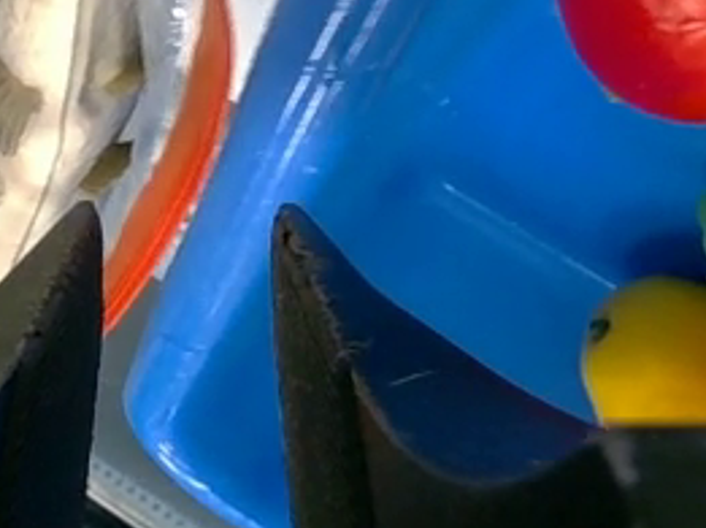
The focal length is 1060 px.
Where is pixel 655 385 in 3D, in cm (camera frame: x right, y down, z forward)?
(8.0, 3.1, 30.8)

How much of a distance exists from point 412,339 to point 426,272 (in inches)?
9.43

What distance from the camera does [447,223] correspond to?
34.9cm

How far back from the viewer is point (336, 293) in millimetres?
119

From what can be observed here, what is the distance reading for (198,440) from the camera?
0.297 m

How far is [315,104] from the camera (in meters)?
0.158

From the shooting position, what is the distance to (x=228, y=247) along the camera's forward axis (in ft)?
0.660

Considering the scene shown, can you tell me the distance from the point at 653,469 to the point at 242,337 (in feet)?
0.719

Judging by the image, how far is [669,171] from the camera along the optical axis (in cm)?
30.4

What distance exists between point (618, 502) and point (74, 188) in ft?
0.558

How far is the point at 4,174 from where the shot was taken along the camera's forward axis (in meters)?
0.194

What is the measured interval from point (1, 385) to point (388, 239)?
257 millimetres

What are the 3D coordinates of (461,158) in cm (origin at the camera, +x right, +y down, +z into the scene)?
(3.3, -3.5, 33.6)

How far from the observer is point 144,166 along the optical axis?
0.192m

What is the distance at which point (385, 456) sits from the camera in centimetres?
8.0

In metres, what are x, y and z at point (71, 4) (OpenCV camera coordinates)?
(-0.046, -0.044, 0.168)
